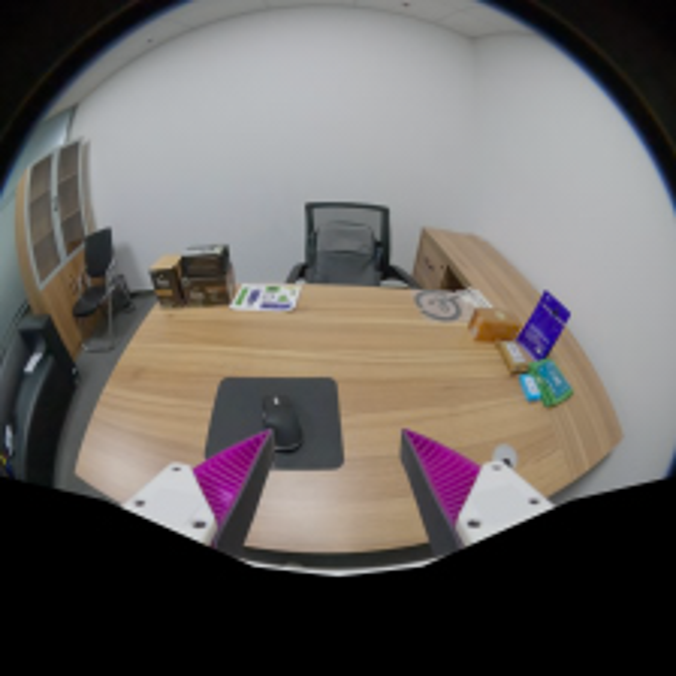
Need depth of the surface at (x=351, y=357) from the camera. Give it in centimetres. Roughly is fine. 63 cm.
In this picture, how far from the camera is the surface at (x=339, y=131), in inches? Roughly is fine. 52 in.
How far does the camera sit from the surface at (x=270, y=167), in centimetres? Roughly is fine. 146 cm.
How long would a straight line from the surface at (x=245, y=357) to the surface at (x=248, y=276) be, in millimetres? 1578 mm.
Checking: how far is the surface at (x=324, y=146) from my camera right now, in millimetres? 1393 mm.
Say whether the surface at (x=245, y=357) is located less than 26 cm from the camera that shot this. No.
